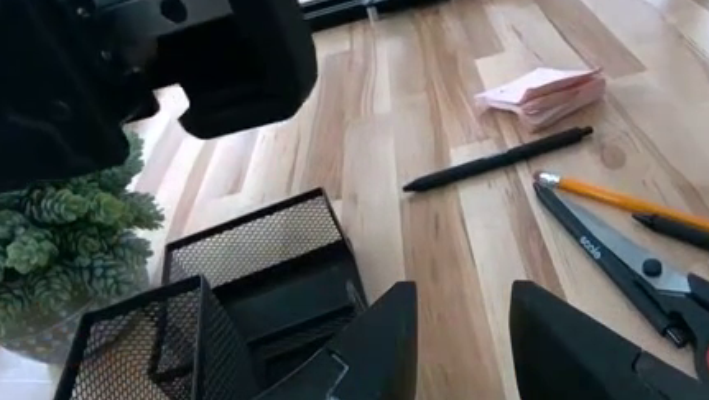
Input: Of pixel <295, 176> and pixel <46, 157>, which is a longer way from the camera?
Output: pixel <295, 176>
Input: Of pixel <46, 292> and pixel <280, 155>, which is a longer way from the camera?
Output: pixel <280, 155>
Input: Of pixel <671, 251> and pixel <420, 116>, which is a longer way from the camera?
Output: pixel <420, 116>
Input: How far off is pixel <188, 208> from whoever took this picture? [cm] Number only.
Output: 47.2
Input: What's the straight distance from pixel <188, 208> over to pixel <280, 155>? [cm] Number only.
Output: 9.0
